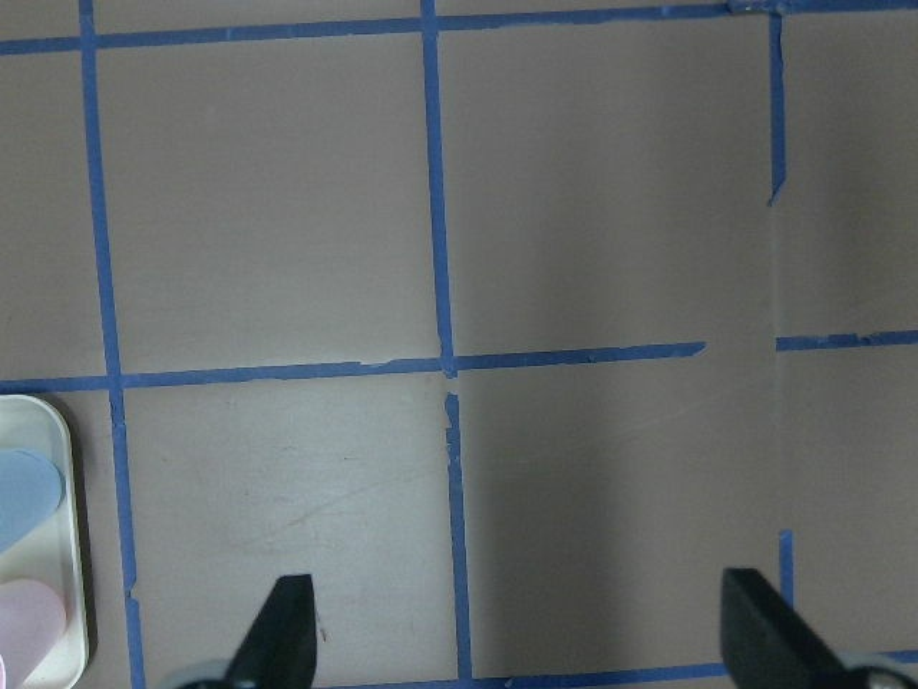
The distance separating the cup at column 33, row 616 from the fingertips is 43.7 centimeters.
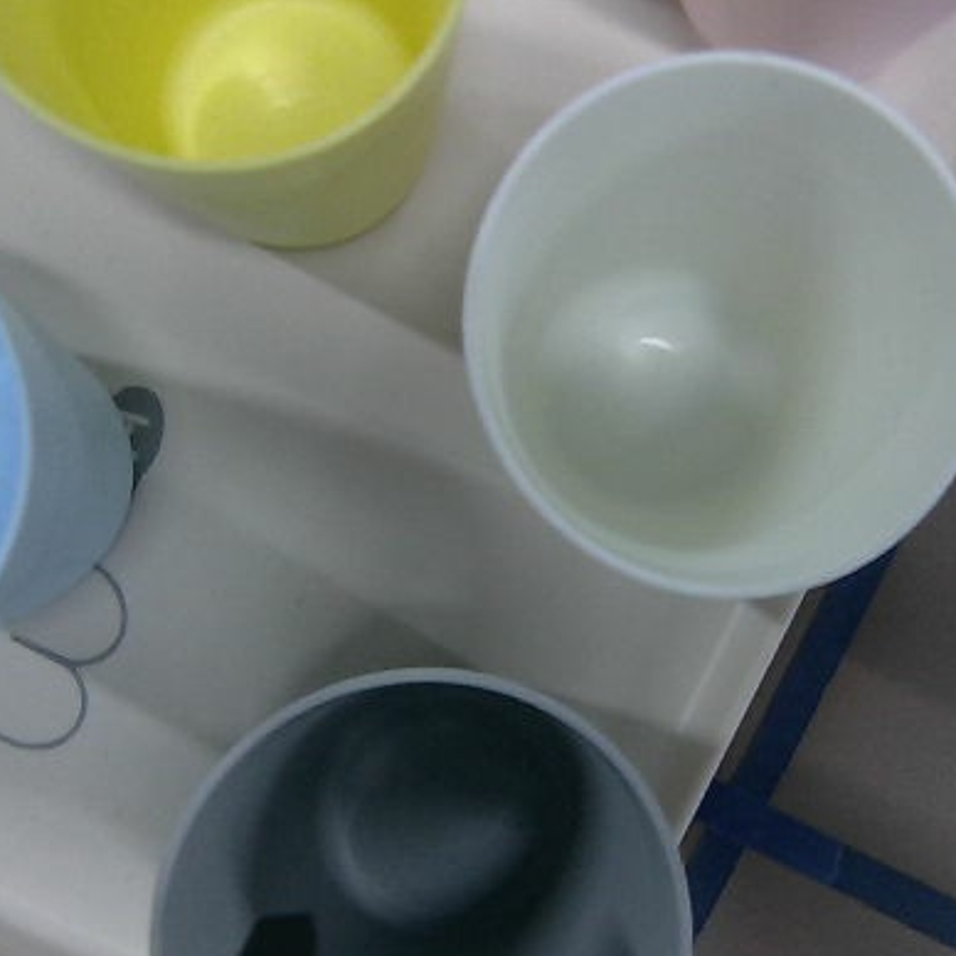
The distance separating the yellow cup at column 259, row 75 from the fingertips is 18.5 centimeters.
